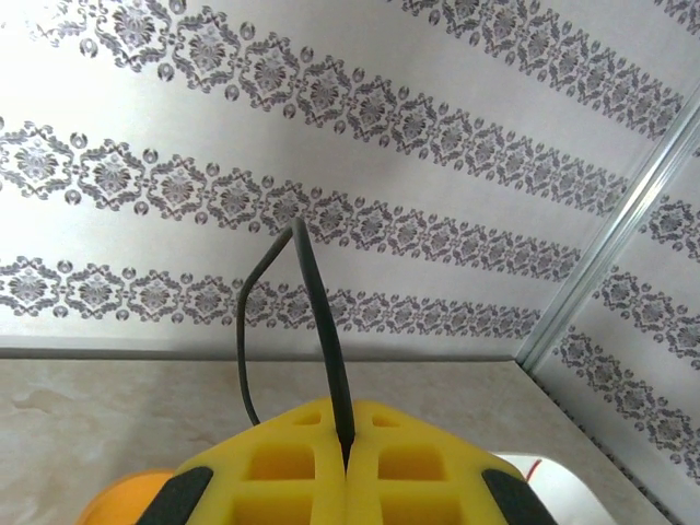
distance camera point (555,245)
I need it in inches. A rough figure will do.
Somewhere near 28 inches.
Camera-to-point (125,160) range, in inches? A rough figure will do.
It's 16 inches away.
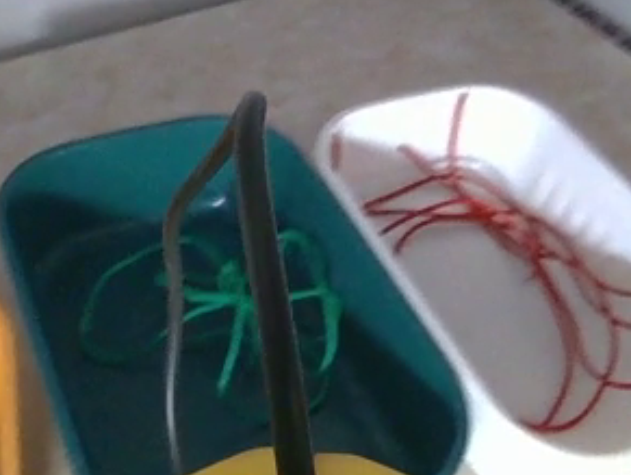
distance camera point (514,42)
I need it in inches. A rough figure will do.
Somewhere near 27 inches.
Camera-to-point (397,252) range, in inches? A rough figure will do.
It's 20 inches away.
